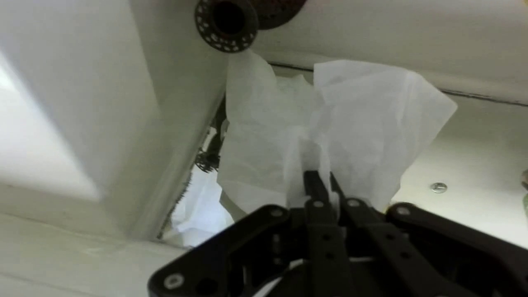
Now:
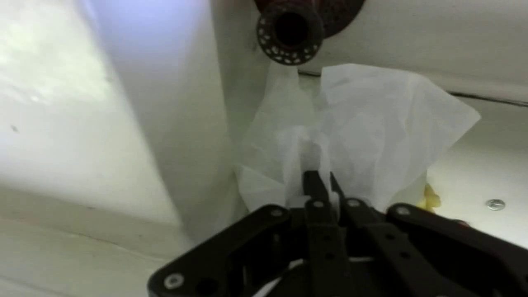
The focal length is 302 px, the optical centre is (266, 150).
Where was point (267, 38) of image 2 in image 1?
[206, 26]
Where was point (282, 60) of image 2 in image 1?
[221, 47]
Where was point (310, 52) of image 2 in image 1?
[247, 40]
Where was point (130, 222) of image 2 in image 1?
[52, 200]
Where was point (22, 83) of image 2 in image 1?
out of view
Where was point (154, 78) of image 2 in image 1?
[50, 57]
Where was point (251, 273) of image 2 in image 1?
on the gripper
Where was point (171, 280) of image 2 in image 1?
on the gripper
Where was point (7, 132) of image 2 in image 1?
out of view
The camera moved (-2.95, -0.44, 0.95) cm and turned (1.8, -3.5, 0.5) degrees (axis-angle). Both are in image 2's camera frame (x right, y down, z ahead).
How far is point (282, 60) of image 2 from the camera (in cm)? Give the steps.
In image 1: (221, 47)
Lens distortion: small
With the camera's turn undone = (221, 47) rotated by (-1.8, 3.5, -0.5) degrees = (239, 58)
Parallax in x = 239 - 282 = -43 px
Pixels from centre = 239 - 266 = -27 px
Depth = (focal length * move right - pixels from centre * move ahead) / parallax = (302 * (-2.95) - (-27) * 0.95) / (-43) = (-890.9 - (-25.65)) / (-43) = -865.25 / (-43) = 20.1 cm
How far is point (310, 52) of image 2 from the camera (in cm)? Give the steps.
In image 1: (247, 40)
Lens distortion: small
With the camera's turn undone = (247, 40) rotated by (-1.8, 3.5, -0.5) degrees = (265, 51)
Parallax in x = 265 - 310 = -45 px
Pixels from centre = 265 - 266 = -1 px
Depth = (focal length * move right - pixels from centre * move ahead) / parallax = (302 * (-2.95) - (-1) * 0.95) / (-45) = (-890.9 - (-0.95)) / (-45) = -889.95 / (-45) = 19.8 cm
